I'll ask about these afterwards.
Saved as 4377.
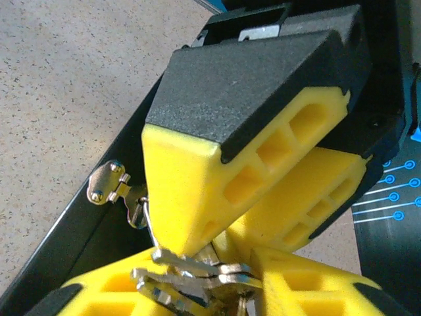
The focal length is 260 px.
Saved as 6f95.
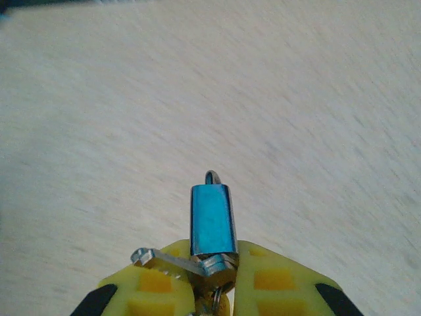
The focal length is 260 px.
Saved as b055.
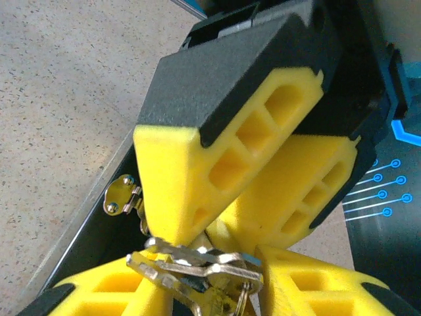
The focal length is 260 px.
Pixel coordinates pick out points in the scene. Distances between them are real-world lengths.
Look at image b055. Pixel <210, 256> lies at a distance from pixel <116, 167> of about 0.27 metres.
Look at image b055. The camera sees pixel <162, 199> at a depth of 0.07 metres.
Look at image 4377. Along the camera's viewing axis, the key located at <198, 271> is 0.07 metres out.
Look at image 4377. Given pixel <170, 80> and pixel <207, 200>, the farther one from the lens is pixel <170, 80>.
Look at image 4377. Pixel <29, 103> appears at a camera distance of 0.28 metres.
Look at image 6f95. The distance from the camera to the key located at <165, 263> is 0.06 metres.
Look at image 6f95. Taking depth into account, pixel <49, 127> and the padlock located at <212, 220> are 0.32 metres apart.
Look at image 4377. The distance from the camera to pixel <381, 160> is 0.09 metres.
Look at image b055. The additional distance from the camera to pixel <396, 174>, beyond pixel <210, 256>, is 0.43 metres.
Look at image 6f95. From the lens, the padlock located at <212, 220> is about 0.09 metres away.
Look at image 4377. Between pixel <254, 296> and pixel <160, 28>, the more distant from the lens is pixel <160, 28>.
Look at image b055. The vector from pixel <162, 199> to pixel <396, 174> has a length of 0.57 metres.
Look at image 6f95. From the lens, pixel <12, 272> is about 0.24 metres away.
